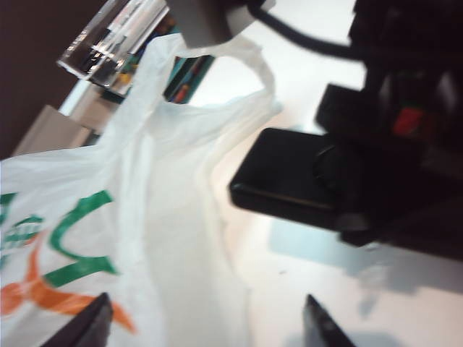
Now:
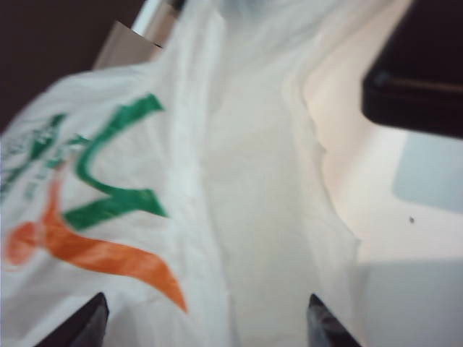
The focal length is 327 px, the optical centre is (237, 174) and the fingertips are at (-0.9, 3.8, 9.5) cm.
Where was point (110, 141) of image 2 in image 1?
[74, 223]
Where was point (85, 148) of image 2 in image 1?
[50, 227]
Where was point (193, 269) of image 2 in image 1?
[139, 309]
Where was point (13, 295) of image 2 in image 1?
[8, 335]
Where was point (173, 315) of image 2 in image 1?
[126, 339]
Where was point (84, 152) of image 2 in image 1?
[53, 230]
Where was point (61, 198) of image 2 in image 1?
[39, 264]
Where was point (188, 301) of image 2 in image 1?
[136, 329]
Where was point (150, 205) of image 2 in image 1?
[106, 268]
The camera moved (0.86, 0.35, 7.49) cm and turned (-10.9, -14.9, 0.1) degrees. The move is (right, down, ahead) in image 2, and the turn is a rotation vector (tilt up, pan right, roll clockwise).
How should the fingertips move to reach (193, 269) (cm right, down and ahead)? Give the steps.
Match in image 1: (139, 309)
Lens distortion: small
With the camera's turn undone = (139, 309) rotated by (10.9, 14.9, -0.1) degrees = (230, 237)
Parallax in x = 230 - 193 = 37 px
Pixels from centre = 230 - 237 = -7 px
Depth = (focal length · move right - pixels from centre · move ahead) / parallax = (327 · 0.86 - (-7) · 7.49) / 37 = (281.22 - (-52.43)) / 37 = 333.65 / 37 = 9.0 cm
Right of the camera = (x - centre x) · depth / focal length = (193 - 237) · 9.0 / 327 = -1.2 cm
Down from the camera = (y - centre y) · depth / focal length = (269 - 174) · 9.0 / 327 = 2.6 cm
From the fingertips = (right, down, depth) - fingertips = (-1.2, 2.6, 9.0) - (-0.9, 3.8, 9.5) = (-0.3, -1.2, -0.5) cm
Is that point where the fingertips would close? maybe
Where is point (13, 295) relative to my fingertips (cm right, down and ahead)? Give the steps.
Match in image 1: (8, 335)
Lens distortion: small
With the camera's turn undone = (8, 335) rotated by (10.9, 14.9, -0.1) degrees = (127, 249)
Parallax in x = 127 - 13 = 114 px
Pixels from centre = 127 - 237 = -110 px
Depth = (focal length · move right - pixels from centre · move ahead) / parallax = (327 · 0.86 - (-110) · 7.49) / 114 = (281.22 - (-823.9)) / 114 = 1105.12 / 114 = 9.7 cm
Right of the camera = (x - centre x) · depth / focal length = (13 - 237) · 9.7 / 327 = -6.6 cm
Down from the camera = (y - centre y) · depth / focal length = (295 - 174) · 9.7 / 327 = 3.6 cm
From the fingertips = (right, down, depth) - fingertips = (-6.6, 3.6, 9.7) - (-0.9, 3.8, 9.5) = (-5.7, -0.2, 0.2) cm
Is that point where the fingertips would close? no
